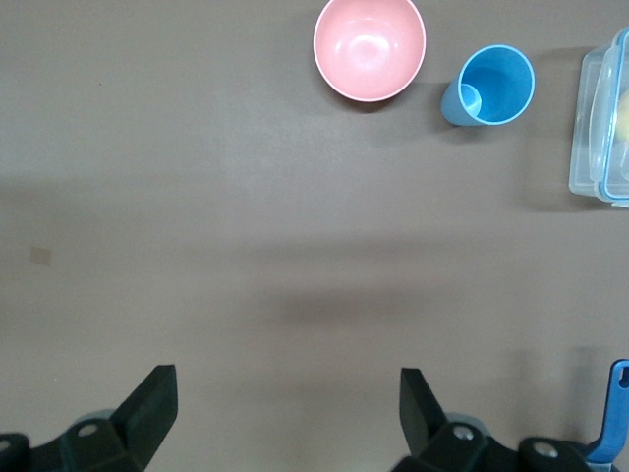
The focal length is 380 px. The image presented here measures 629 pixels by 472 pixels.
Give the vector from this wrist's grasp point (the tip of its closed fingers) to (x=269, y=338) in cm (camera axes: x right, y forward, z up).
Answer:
(-5.9, 40.2, -9.1)

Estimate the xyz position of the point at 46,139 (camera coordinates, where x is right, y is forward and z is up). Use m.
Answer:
(-0.378, 0.526, 0.137)

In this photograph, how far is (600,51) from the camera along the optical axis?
0.488 m

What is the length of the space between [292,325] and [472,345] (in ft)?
0.884

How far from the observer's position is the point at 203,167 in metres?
0.529

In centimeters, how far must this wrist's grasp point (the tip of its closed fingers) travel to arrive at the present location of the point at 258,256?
39.1

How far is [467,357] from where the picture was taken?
1.859 ft

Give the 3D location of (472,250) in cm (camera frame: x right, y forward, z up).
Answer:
(22.2, 54.3, -1.8)

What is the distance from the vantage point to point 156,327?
0.565 m

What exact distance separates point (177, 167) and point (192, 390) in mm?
337

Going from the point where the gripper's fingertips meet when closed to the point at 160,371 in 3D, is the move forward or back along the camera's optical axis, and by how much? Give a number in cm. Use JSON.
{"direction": "back", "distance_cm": 2.3}

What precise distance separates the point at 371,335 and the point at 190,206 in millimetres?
324

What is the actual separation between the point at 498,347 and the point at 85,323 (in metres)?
0.619

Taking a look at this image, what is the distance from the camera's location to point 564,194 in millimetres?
530

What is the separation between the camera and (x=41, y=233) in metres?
0.546

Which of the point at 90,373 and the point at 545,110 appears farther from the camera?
the point at 90,373

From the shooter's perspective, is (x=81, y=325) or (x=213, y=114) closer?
(x=213, y=114)

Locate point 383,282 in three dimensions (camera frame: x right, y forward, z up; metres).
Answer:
(0.096, 0.551, -0.065)

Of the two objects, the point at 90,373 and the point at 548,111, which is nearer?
the point at 548,111

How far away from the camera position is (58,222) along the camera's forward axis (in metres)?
0.543

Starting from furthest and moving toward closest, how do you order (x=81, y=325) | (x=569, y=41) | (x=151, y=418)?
(x=81, y=325) > (x=569, y=41) > (x=151, y=418)

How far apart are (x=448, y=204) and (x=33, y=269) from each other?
60.9cm

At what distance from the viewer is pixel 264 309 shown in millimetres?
558

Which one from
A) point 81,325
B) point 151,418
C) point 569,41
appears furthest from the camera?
point 81,325

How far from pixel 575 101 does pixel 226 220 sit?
50.6 centimetres

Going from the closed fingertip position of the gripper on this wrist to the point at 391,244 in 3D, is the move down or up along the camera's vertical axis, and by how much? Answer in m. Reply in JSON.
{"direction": "up", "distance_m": 0.050}

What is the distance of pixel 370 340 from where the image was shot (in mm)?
564
